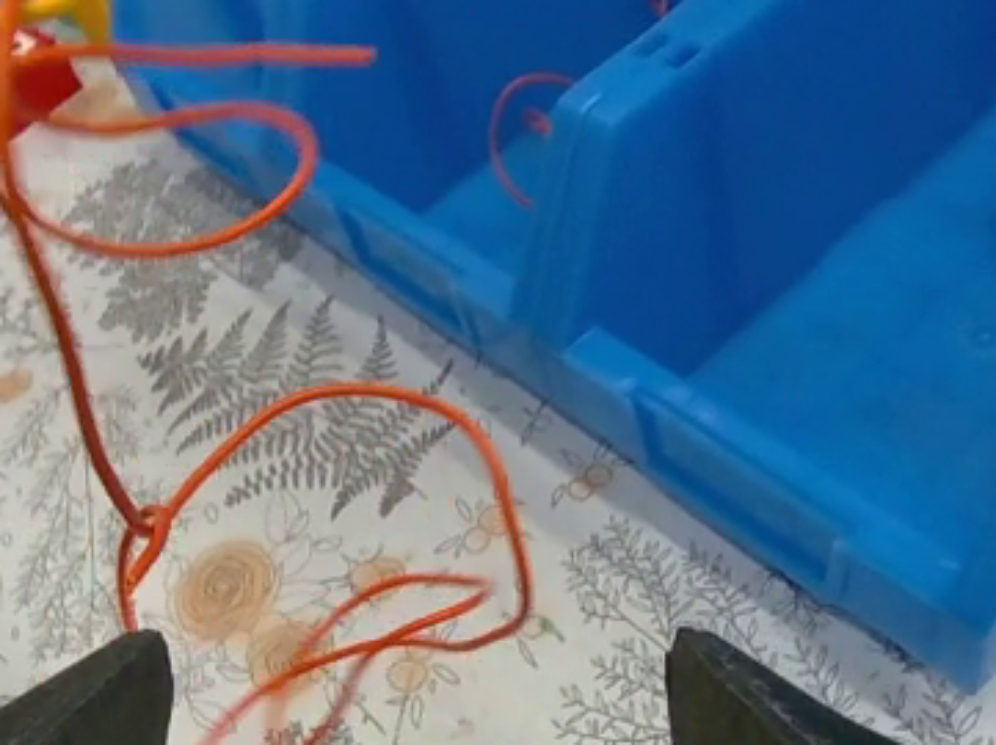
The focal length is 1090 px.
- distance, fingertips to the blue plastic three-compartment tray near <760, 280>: 10 inches
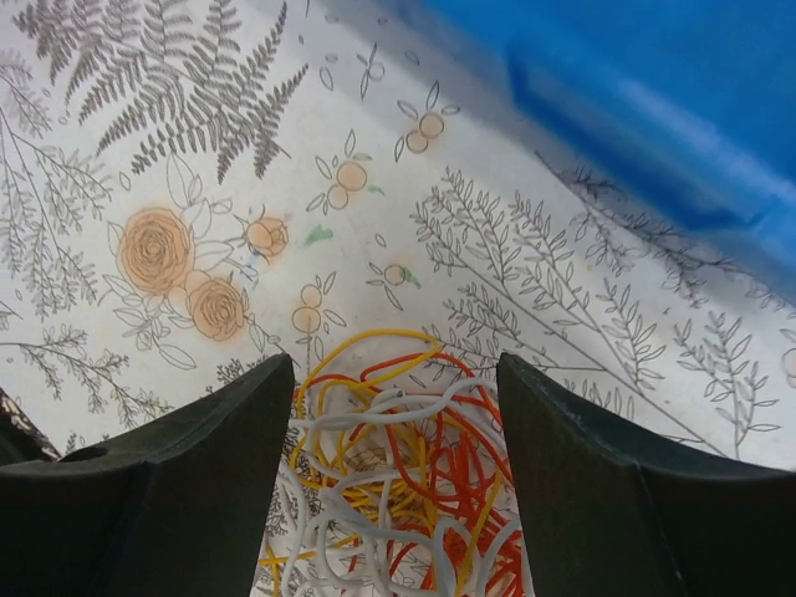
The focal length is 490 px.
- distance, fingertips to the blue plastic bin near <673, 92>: 5 inches
